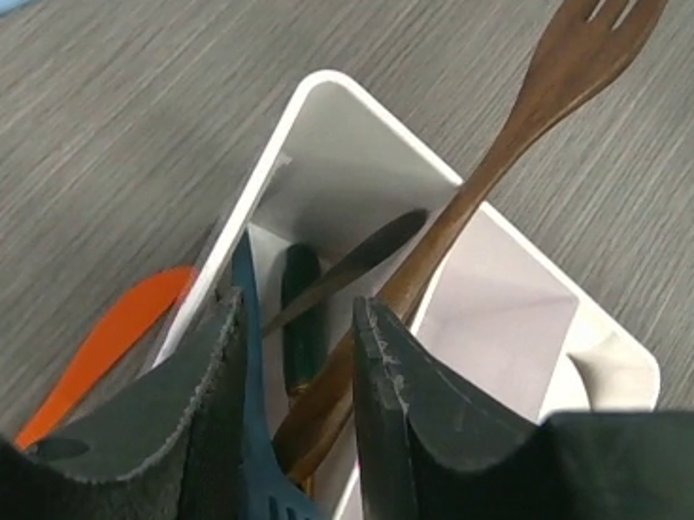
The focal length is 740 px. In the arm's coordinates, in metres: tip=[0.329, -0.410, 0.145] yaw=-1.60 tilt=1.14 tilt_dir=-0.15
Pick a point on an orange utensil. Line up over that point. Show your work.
Orange utensil: pixel (134, 315)
Spot straight below the gripper: (225, 351)
Error right in the image ≈ -0.032 m
Error up in the image ≈ 0.011 m
Image right, in the arm's axes = (cos(yaw), sin(yaw)) = (cos(-1.60), sin(-1.60)) = (-0.029, -1.000)
Image up, in the arm's axes = (-sin(yaw), cos(yaw)) = (1.000, -0.029)
Move = error right * image right + error up * image up = -0.032 * (-0.029, -1.000) + 0.011 * (1.000, -0.029) = (0.012, 0.032) m
Goal = tip + move = (0.329, -0.410) + (0.012, 0.032) = (0.341, -0.378) m
Length of the move = sqrt(0.012^2 + 0.032^2) = 0.034 m
Lined up to begin with (within 0.02 m)? 0.034 >= 0.02, so no
